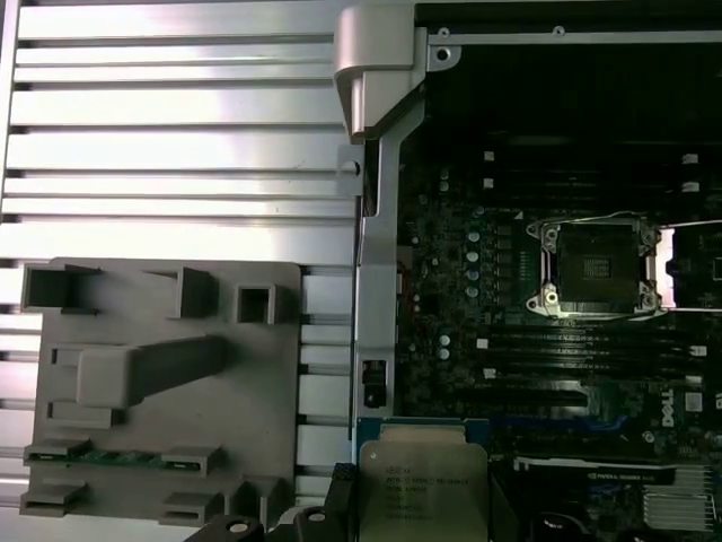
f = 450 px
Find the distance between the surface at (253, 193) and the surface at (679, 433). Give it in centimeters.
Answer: 36.5 cm
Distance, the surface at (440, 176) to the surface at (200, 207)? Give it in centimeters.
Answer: 19.7 cm
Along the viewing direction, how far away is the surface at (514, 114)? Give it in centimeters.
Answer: 28.2 cm
